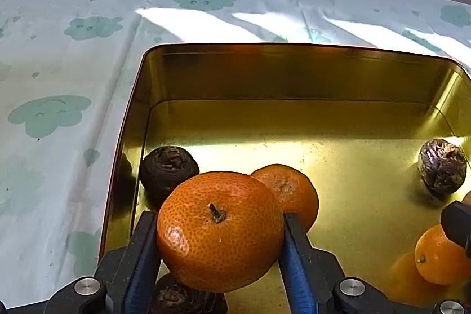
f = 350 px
Suppose you skip the dark round fruit at x=167, y=167 except when it is farther from the camera than the large orange at x=221, y=228. Do you skip the dark round fruit at x=167, y=167? no
Someone says the large orange at x=221, y=228 is nearer to the camera than the dark round fruit at x=167, y=167. Are they right? yes
